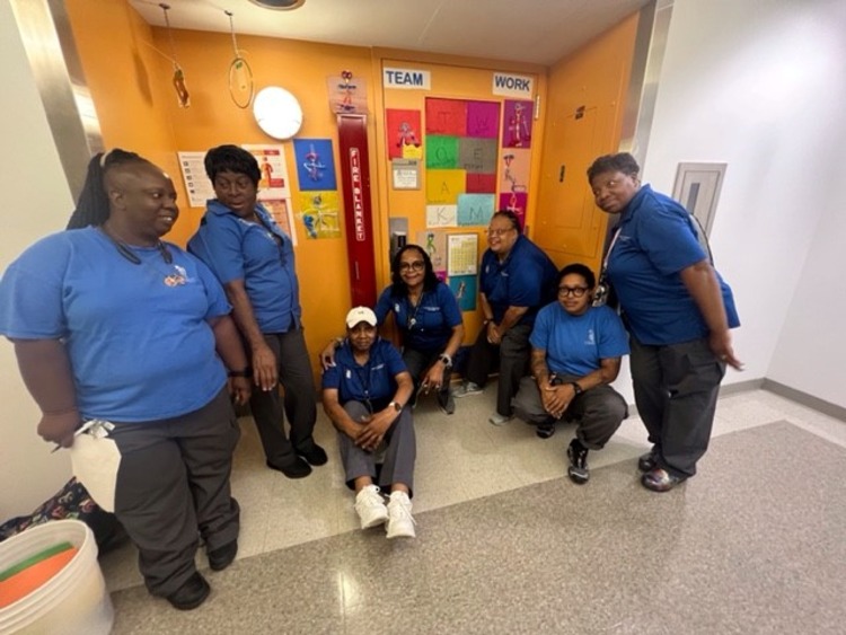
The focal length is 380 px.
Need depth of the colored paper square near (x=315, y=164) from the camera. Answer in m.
Around 2.11 meters.
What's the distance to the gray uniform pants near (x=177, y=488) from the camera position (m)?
It's 1.28 meters away.
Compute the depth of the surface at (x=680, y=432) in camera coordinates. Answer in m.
Somewhere near 1.70 meters.
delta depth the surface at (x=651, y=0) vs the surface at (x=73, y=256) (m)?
Just about 0.55 meters.
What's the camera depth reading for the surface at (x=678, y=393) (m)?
Depth: 1.69 meters.
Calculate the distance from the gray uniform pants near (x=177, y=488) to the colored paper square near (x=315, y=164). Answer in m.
About 1.66 meters apart.
